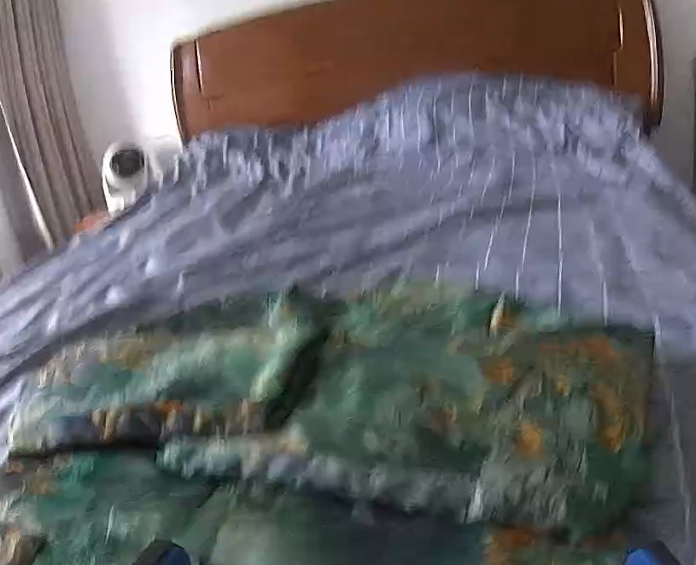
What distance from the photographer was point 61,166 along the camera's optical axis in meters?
2.366

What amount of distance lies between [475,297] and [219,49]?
1.878 m

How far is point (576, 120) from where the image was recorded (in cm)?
127.1

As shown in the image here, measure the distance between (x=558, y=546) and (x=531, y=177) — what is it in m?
0.945

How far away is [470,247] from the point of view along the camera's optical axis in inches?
28.89

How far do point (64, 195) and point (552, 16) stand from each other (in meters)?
2.282

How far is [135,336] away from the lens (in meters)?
0.583

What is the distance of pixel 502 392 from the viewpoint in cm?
35.3

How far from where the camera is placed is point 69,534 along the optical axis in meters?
0.315

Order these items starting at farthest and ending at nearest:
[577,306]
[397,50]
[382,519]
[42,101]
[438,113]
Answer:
[42,101]
[397,50]
[438,113]
[577,306]
[382,519]

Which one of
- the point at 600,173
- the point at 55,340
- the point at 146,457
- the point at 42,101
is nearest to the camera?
the point at 146,457

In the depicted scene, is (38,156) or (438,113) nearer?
(438,113)

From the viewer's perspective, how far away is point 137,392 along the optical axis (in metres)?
0.457

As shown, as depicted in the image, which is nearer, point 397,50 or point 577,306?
point 577,306

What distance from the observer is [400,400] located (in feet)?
1.225

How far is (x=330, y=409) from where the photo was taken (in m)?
0.383

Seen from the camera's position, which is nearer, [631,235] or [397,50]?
[631,235]

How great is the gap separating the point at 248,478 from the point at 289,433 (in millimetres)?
45

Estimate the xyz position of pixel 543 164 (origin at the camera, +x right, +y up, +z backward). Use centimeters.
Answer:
(44.5, 29.2, -115.7)

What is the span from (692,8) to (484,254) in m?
1.635

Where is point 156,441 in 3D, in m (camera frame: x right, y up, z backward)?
(-0.162, -0.125, -0.403)

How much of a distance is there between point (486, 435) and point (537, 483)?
0.166 ft

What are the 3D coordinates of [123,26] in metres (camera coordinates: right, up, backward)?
(-1.093, 1.282, -2.175)
